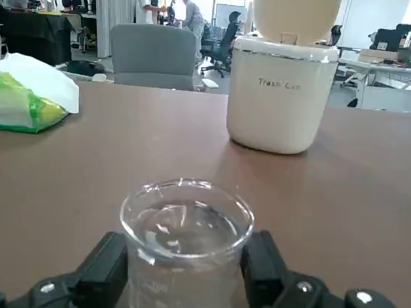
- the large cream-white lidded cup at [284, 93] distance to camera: 337 mm
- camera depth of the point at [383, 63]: 2137 mm
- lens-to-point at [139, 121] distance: 445 mm
